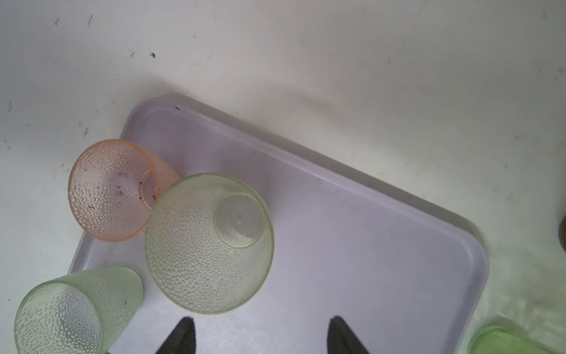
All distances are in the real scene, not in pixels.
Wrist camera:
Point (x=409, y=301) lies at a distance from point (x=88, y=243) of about thirty-four centimetres.
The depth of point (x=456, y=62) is twenty-seven centimetres.
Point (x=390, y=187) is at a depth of twenty-six centimetres.
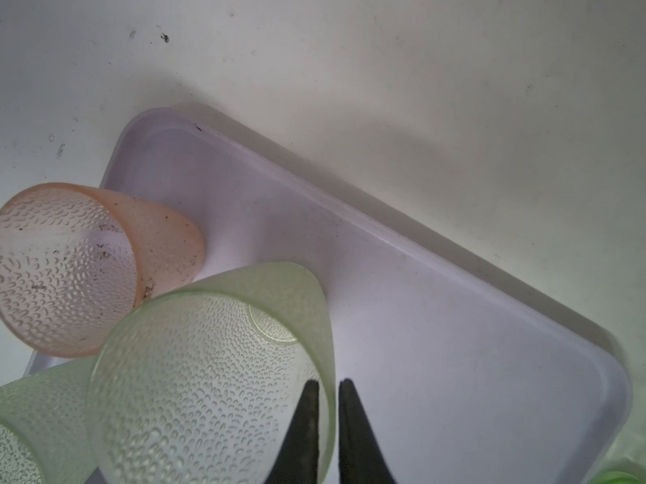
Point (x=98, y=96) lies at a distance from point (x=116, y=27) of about five centimetres.
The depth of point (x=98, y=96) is nineteen centimetres.
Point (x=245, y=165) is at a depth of nineteen centimetres.
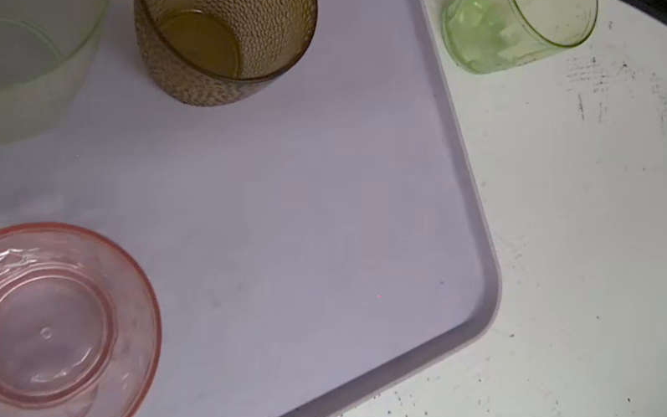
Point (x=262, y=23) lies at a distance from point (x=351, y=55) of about seven centimetres.
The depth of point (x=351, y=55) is thirty-four centimetres.
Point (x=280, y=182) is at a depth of thirty-one centimetres.
